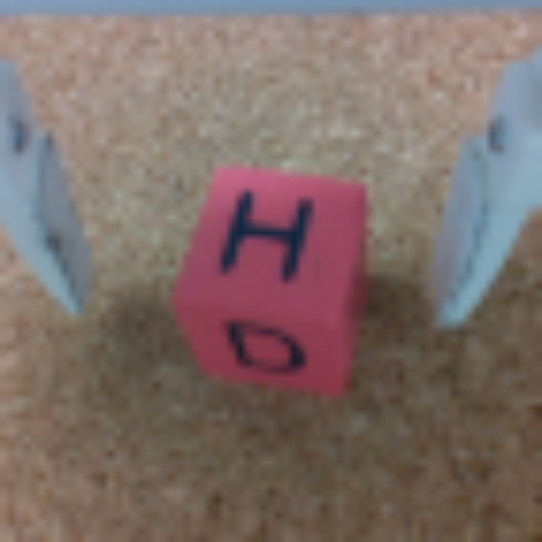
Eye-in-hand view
Find the depth of point (179,538). Answer: 17.5cm
Quick one: depth of point (400,515)? Answer: 17.3cm
How far off is point (187,164) from whoever took this picture? Answer: 23.4cm
